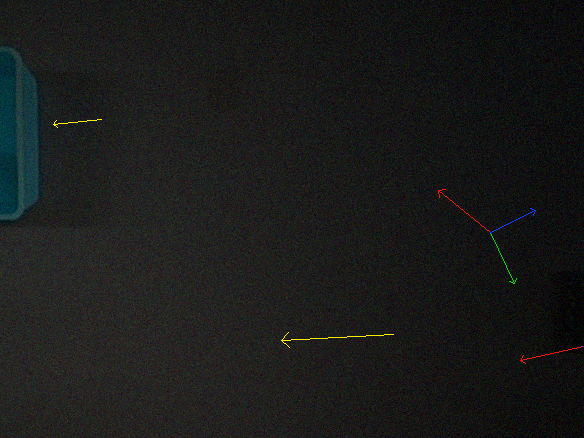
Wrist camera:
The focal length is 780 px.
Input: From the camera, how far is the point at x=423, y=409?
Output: 59.8 centimetres.
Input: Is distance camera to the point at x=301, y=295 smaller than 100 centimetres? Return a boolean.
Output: True
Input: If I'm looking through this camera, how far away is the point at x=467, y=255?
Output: 59.5 centimetres.
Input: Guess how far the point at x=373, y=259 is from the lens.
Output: 58.9 centimetres.
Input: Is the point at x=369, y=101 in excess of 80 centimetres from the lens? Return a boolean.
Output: False
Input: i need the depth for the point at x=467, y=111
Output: 59.0 centimetres.
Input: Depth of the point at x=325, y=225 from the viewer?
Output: 58.5 centimetres.
